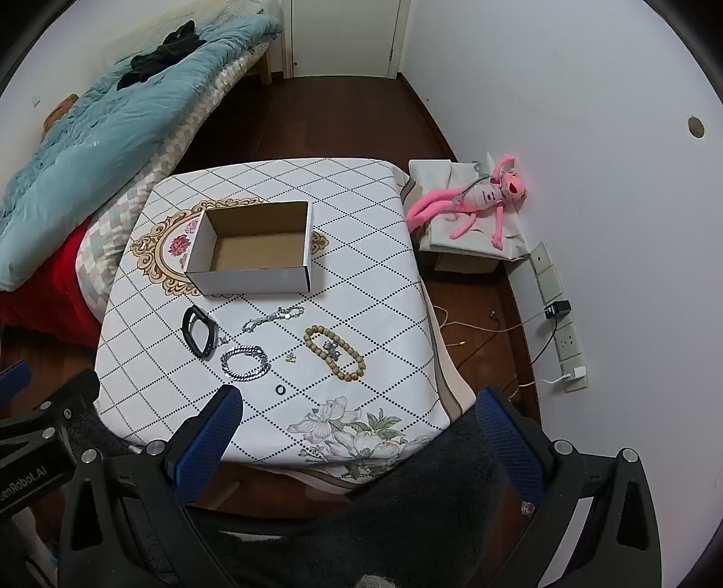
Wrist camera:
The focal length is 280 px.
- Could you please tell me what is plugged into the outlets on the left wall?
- The outlets are on the right wall; a black plug and a white plug are in them.
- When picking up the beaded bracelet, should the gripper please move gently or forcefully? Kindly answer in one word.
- Gently
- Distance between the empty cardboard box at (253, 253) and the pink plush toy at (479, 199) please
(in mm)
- 731 mm
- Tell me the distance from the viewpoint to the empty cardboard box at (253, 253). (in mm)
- 432 mm
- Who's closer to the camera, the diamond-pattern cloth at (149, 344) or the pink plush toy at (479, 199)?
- The diamond-pattern cloth
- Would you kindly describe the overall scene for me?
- A robot's two arms reach toward a cloth-covered table in a small bedroom, where some jewelry and an open box are laid out. A bed with rumpled bedding is on the left, and a plush toy rests on a covered surface by the wall on the right. The floor is dark wood, and there is a closed door at the far end.
